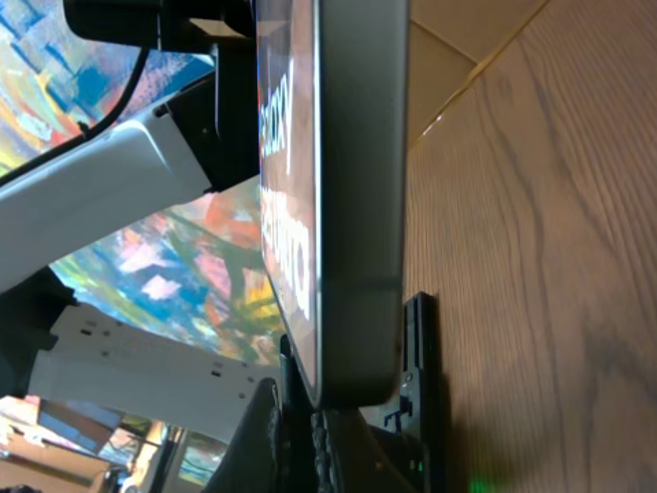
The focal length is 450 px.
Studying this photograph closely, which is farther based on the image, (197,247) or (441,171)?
(197,247)

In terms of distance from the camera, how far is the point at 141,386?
12.50 inches

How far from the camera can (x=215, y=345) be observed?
152.8 centimetres

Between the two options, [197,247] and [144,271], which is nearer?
[197,247]

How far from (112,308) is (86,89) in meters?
0.85

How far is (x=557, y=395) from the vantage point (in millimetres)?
358

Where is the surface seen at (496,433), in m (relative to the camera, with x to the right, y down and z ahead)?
(0.141, 0.159, 0.392)

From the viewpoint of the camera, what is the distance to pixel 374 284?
0.192 feet

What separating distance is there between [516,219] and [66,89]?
850 millimetres

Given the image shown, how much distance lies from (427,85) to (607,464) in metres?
0.59

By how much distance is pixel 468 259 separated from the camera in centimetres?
53.0

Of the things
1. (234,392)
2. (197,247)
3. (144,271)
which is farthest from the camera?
(144,271)

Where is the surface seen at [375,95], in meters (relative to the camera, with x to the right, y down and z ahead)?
(0.006, -0.018, 0.054)

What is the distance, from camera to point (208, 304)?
1.35 meters

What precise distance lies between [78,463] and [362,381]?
412.9 centimetres

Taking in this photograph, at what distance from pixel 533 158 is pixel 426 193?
200 mm

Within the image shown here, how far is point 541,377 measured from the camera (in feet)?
1.24

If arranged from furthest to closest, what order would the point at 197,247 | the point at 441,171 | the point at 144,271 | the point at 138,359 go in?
the point at 144,271, the point at 197,247, the point at 441,171, the point at 138,359

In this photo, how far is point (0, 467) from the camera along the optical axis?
3351mm

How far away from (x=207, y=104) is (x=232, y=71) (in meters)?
0.02

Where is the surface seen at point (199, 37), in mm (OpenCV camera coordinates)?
(-72, -115, 238)

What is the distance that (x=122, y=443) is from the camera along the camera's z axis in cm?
219.8

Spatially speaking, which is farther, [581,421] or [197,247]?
[197,247]
